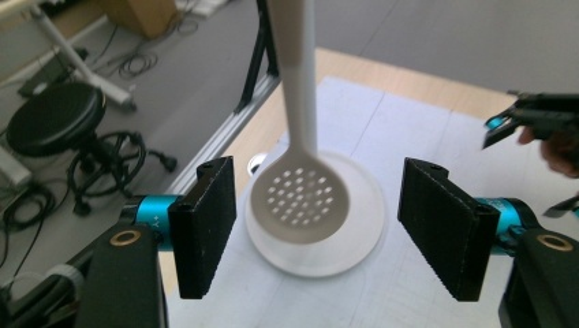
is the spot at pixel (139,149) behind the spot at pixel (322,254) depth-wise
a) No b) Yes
b
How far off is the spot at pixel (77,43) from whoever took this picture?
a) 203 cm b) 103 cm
a
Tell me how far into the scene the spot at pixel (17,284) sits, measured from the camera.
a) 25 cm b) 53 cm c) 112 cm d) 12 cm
c
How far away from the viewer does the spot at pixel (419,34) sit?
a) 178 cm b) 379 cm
a
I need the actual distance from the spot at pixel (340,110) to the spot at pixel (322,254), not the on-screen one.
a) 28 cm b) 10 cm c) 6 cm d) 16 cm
a
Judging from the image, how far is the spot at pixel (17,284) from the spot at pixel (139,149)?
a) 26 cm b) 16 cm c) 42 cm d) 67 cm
d
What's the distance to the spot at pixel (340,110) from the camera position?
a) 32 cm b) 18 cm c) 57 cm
c
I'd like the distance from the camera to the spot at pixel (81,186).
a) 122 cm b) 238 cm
a
